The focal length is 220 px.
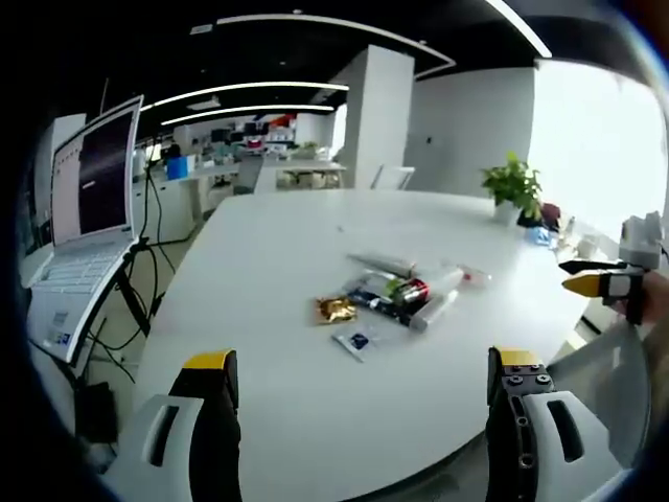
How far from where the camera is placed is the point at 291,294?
37.1 centimetres

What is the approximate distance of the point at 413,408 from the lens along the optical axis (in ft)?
0.666

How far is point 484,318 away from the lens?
0.342 meters

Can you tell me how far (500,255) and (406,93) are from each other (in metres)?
2.781

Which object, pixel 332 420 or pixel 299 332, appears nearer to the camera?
pixel 332 420

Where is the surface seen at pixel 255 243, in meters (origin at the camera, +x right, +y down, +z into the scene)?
(-0.260, -0.036, 0.531)

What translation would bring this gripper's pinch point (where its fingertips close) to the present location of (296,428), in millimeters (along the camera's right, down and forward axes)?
(-59, 126, 48)

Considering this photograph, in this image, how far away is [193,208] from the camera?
2.295 m

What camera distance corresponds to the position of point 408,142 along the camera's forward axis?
3.283 m

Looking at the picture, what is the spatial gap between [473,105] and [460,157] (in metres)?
0.792

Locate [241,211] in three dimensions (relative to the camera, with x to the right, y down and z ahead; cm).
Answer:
(-43.6, -17.3, 75.5)

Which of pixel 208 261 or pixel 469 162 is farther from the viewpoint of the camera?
pixel 469 162

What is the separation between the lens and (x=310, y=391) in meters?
0.216

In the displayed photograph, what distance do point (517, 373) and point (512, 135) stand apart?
2793mm

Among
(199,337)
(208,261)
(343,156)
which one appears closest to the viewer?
(199,337)

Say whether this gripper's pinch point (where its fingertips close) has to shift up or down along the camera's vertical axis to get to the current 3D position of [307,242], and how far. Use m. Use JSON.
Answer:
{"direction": "up", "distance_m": 0.089}

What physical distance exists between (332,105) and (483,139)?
4.647 m

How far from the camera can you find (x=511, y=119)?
1.693 metres

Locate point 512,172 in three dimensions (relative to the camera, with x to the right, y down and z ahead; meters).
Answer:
(0.790, -0.429, 0.851)

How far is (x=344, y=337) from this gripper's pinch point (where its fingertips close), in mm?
186

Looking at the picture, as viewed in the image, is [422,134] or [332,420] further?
[422,134]

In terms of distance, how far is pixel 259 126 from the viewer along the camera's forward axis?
3.898 metres

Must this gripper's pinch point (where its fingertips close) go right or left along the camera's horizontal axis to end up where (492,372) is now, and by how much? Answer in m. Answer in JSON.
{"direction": "right", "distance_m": 0.068}

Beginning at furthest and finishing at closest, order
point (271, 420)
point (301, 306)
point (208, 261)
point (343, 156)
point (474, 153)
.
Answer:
point (343, 156) → point (474, 153) → point (208, 261) → point (301, 306) → point (271, 420)

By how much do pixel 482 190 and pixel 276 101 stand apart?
555.1 centimetres

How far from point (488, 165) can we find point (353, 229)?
2.412m

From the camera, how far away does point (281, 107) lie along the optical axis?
485.7 centimetres
